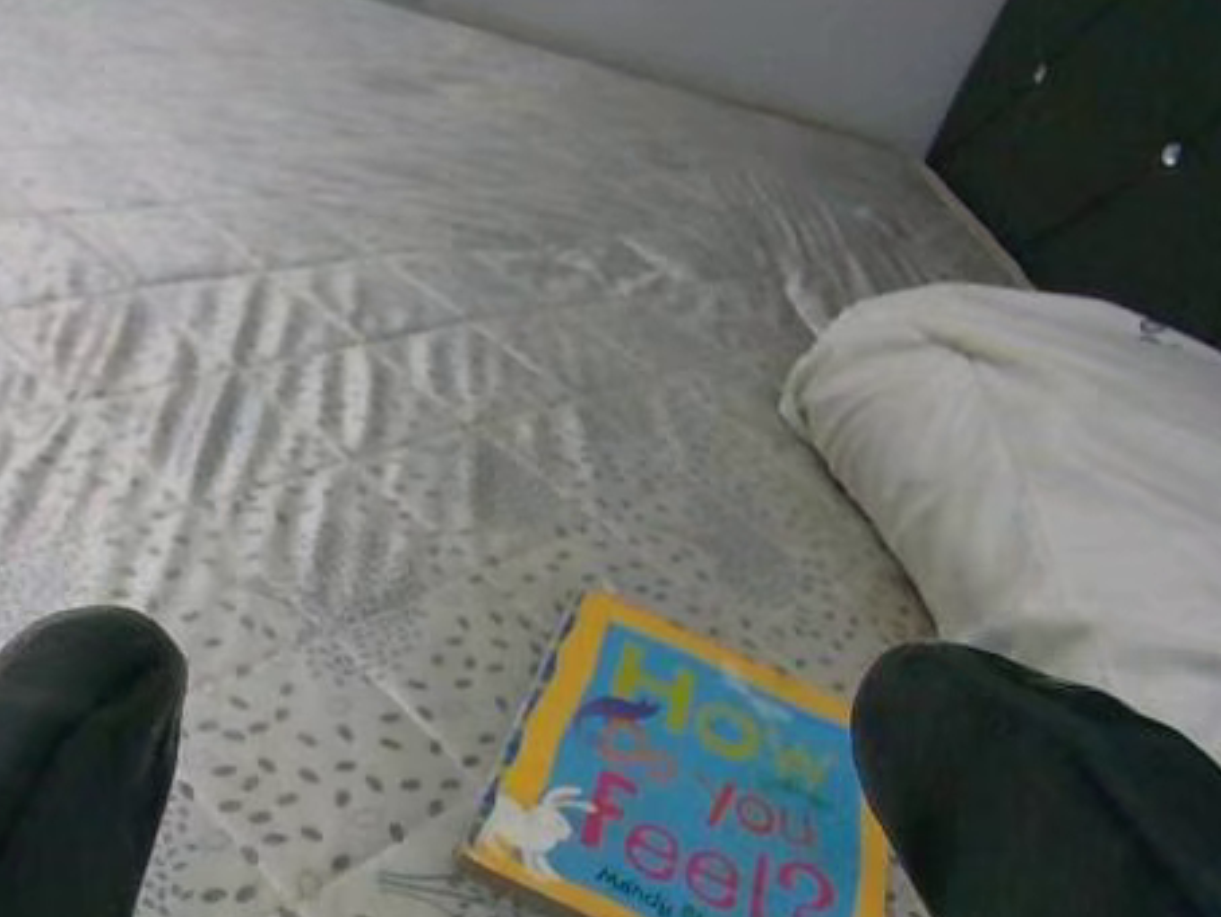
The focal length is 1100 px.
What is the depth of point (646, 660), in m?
0.54
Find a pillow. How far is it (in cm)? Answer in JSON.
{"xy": [1087, 488], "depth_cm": 53.7}
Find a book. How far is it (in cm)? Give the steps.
Position in the image: (676, 800)
Opposite edges: (516, 722), (885, 891)
Size in pixels = √((885 - 516)² + (891 - 722)²) = 406 px
Real size ≈ 17.3 cm
Distance from the camera = focal length × real size / size in pixels = 1100 × 17.3 / 406 = 46.9 cm
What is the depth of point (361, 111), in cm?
103.3
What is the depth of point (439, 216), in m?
0.90
